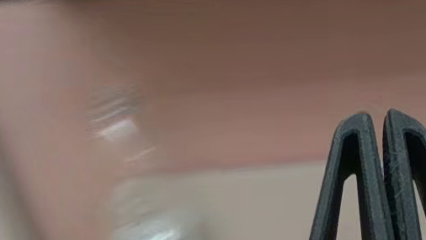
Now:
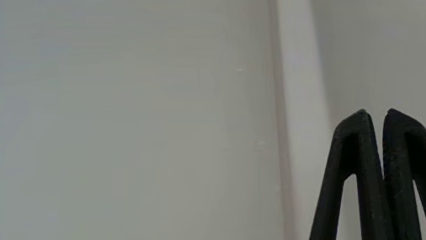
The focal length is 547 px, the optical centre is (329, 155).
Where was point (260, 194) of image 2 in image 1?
out of view
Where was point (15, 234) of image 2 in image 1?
out of view
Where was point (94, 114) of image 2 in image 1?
out of view
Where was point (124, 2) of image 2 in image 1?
out of view
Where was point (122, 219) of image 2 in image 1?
out of view
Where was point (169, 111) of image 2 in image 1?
out of view
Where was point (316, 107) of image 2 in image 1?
out of view
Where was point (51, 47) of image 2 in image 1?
out of view
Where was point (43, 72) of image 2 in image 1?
out of view
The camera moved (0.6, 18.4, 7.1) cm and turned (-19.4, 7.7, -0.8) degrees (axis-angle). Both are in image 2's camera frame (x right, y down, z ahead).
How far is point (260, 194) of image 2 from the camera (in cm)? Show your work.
In image 1: out of view, so can't triangulate
Estimated depth ≈ 24.6 cm
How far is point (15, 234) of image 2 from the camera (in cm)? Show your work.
In image 1: out of view, so can't triangulate
Estimated depth ≈ 23.4 cm
